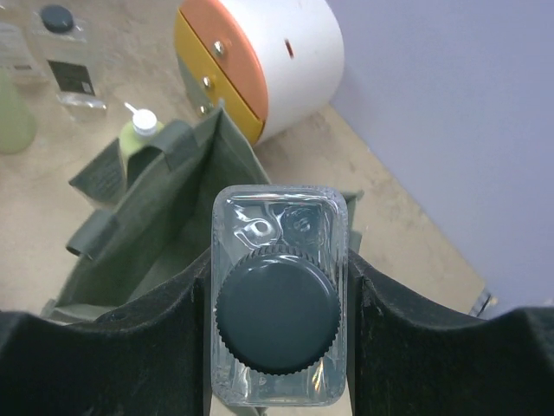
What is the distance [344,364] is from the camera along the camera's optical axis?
11.3cm

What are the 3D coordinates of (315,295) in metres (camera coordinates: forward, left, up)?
(0.091, -0.009, -0.022)

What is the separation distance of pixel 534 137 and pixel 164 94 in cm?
64.3

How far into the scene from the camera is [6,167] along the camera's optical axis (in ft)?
1.726

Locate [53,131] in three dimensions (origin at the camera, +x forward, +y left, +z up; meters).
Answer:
(0.564, 0.386, 0.136)

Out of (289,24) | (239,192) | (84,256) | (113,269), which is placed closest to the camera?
(239,192)

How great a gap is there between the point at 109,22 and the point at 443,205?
773 millimetres

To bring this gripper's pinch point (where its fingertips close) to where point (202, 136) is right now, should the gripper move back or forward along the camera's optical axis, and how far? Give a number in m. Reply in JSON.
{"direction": "forward", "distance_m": 0.197}

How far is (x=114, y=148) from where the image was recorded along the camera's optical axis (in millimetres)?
404

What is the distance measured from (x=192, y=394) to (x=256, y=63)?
1.405ft

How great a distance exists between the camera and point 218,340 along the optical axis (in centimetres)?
11.0

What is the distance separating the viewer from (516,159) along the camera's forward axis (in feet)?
1.840

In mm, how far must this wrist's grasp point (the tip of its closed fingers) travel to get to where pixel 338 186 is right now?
581

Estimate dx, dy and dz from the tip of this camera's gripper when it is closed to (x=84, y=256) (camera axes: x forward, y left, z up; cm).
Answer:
(11.3, 15.3, -1.8)

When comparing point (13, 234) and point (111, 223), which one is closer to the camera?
point (111, 223)

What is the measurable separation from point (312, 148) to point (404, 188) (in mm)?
234

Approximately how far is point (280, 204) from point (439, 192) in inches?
27.04

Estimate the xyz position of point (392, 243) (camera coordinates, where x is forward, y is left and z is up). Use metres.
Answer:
(0.716, -0.232, -0.066)

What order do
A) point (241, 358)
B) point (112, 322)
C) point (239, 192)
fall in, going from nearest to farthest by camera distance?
point (112, 322), point (241, 358), point (239, 192)

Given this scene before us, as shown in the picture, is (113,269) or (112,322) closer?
(112,322)

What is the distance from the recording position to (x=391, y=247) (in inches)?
28.05

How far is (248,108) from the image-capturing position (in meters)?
0.495

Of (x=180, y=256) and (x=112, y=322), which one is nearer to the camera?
(x=112, y=322)

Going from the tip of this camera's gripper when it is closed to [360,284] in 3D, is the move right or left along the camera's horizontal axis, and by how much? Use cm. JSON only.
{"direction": "right", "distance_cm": 2.3}

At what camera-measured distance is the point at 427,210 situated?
76.2 cm

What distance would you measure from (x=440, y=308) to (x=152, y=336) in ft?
0.206

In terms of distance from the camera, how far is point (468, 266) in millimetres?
764
